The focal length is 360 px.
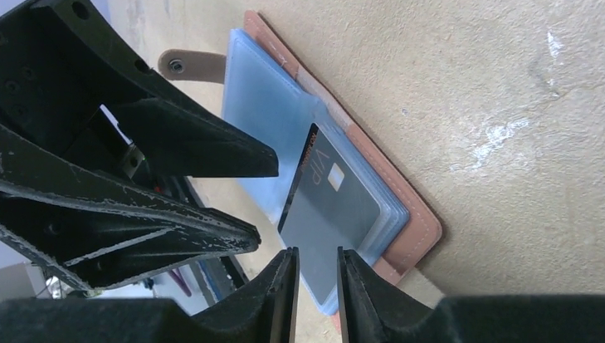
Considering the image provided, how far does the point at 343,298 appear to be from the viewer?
0.398ft

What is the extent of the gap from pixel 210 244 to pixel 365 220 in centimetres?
7.0

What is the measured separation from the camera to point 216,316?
2.99 inches

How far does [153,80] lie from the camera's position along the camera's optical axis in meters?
0.176

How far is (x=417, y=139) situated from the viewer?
130 mm

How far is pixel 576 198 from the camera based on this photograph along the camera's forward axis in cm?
9.0

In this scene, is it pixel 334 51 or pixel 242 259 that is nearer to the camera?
pixel 334 51

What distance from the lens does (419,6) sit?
0.117 meters

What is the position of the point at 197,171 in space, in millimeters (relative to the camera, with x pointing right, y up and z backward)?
(-58, 0, -203)

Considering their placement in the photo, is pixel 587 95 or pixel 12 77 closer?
pixel 587 95

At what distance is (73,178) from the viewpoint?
0.438 ft

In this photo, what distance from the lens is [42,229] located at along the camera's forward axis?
14.6 centimetres

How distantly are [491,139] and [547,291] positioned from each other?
0.048 metres

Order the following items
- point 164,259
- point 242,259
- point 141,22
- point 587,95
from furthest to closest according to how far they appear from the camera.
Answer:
point 141,22, point 242,259, point 164,259, point 587,95

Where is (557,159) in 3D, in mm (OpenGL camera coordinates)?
(68, 3, -92)

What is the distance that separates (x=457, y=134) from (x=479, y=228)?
3.2cm

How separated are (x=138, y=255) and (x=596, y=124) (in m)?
0.179

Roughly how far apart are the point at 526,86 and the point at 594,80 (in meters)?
0.016

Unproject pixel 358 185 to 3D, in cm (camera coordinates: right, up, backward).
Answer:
(2.3, -0.6, -14.6)

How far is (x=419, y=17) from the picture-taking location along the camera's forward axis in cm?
11.8

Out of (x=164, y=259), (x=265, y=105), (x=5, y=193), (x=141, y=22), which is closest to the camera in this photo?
(x=5, y=193)

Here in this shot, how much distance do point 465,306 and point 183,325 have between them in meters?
0.030

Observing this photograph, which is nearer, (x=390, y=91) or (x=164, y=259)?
(x=390, y=91)
